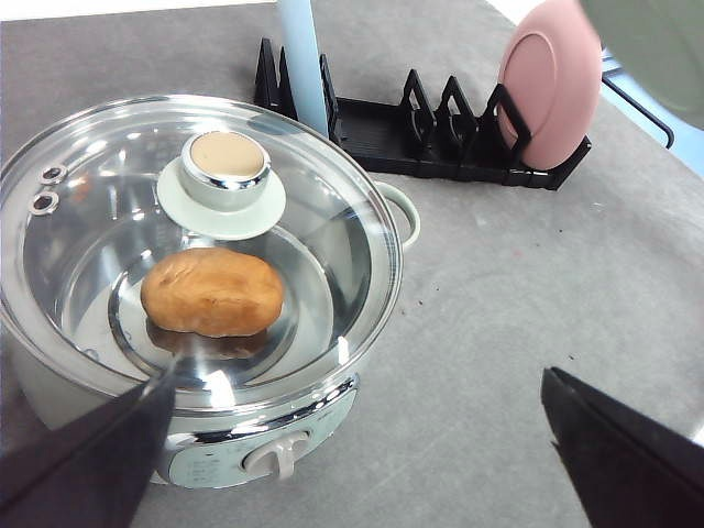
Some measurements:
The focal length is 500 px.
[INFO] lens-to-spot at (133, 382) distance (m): 0.24
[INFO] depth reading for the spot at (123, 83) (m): 0.58
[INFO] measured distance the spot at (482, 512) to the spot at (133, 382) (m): 0.29
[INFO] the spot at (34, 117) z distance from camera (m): 0.51
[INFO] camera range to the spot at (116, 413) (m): 0.09
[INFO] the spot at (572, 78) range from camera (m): 0.53
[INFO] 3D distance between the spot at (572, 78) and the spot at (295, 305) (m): 0.38
